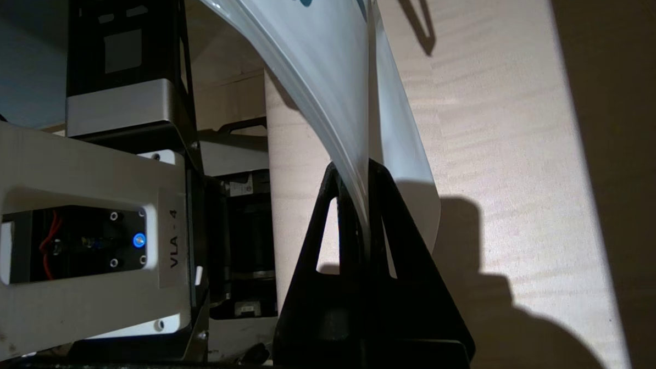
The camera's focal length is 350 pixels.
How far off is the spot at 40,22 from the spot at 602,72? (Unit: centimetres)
114.8 centimetres
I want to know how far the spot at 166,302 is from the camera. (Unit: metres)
0.347 metres
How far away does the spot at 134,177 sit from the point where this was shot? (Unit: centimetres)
32.6 centimetres
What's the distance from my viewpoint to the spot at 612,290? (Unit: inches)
7.7 inches
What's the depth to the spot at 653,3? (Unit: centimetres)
21.0 centimetres
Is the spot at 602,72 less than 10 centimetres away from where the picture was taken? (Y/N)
N
